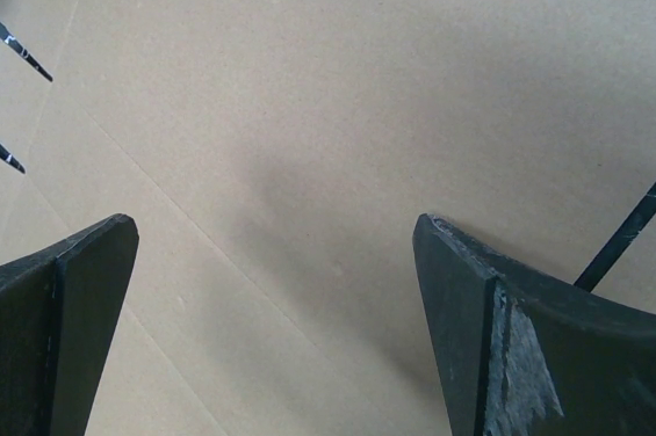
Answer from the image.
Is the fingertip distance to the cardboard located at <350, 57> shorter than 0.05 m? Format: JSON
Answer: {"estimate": false}
